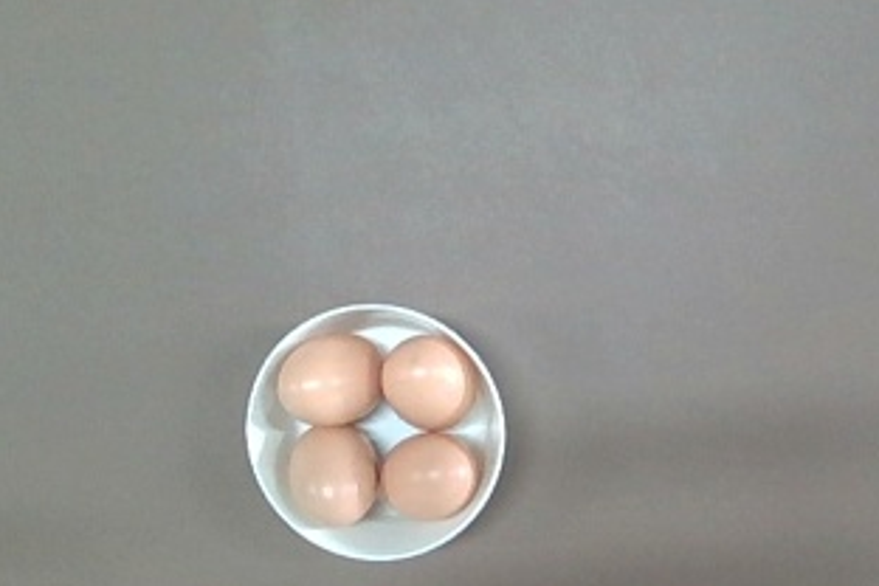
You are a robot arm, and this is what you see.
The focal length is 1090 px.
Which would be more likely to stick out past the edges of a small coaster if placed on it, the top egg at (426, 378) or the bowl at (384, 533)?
the bowl
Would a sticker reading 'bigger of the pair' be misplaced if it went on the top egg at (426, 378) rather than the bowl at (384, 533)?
yes
